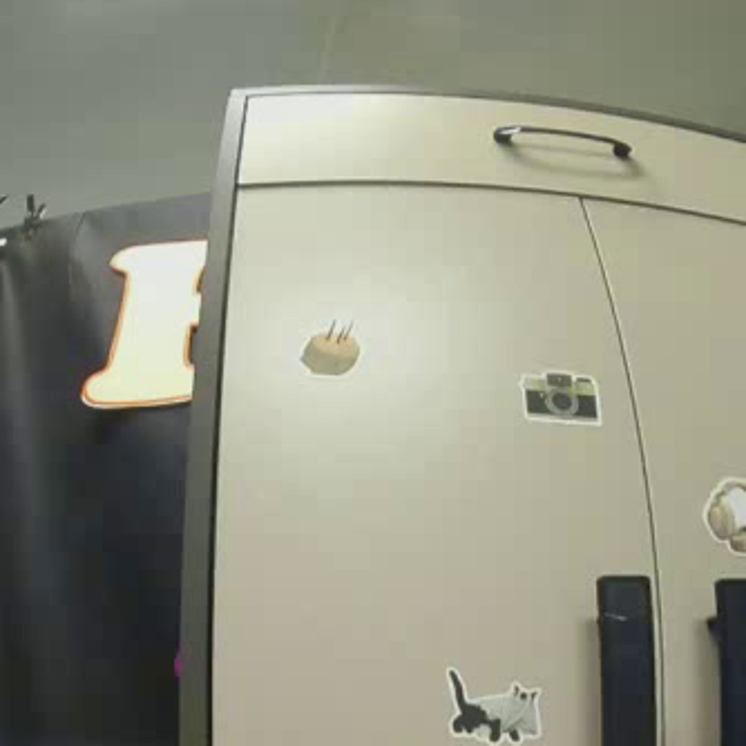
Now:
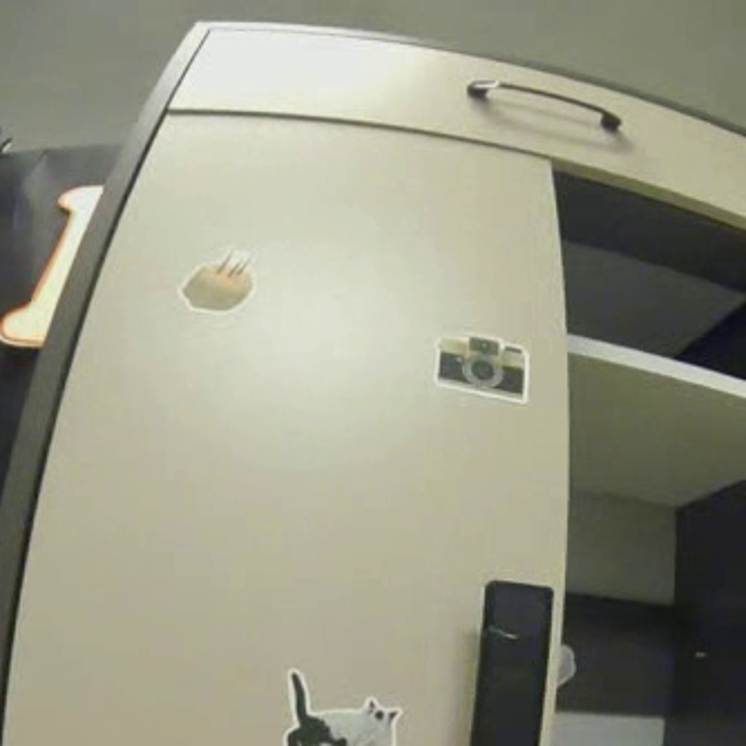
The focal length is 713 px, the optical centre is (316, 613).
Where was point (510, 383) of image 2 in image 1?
[586, 409]
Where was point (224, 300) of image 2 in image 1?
[339, 364]
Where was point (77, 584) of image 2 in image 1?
[260, 618]
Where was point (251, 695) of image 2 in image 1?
[420, 694]
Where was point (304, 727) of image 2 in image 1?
[465, 713]
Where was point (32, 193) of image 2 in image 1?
[81, 257]
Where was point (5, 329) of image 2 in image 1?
[89, 392]
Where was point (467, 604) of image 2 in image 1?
[583, 597]
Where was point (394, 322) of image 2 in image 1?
[481, 366]
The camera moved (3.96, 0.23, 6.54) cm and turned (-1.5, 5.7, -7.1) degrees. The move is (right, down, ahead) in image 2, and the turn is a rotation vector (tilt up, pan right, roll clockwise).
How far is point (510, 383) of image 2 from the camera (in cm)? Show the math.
Match in image 1: (586, 409)
Lens distortion: too large to triangulate
Depth ≈ 32.7 cm
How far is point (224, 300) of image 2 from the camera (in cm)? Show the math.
Match in image 1: (339, 364)
Lens distortion: too large to triangulate
Depth ≈ 31.9 cm
